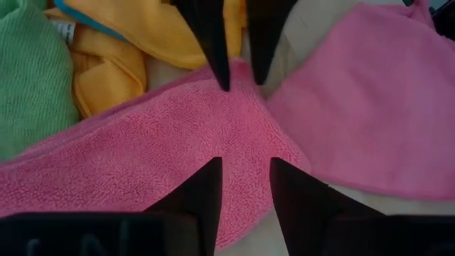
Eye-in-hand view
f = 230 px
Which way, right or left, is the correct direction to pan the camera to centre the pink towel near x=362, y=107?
right
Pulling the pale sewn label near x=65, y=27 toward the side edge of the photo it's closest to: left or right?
left
